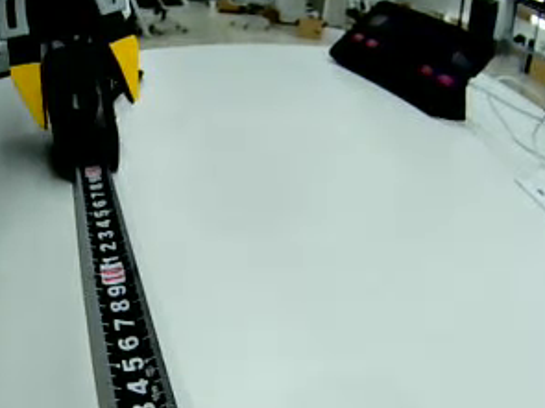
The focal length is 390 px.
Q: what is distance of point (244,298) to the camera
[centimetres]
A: 17.4 cm
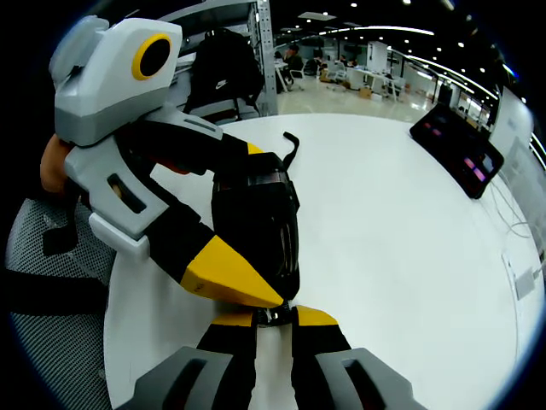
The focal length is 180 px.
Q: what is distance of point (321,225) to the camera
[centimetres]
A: 17.5 cm
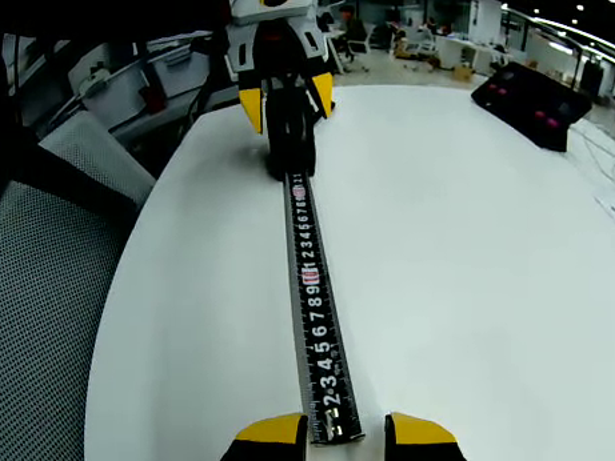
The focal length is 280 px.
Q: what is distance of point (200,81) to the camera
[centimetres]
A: 106.4 cm
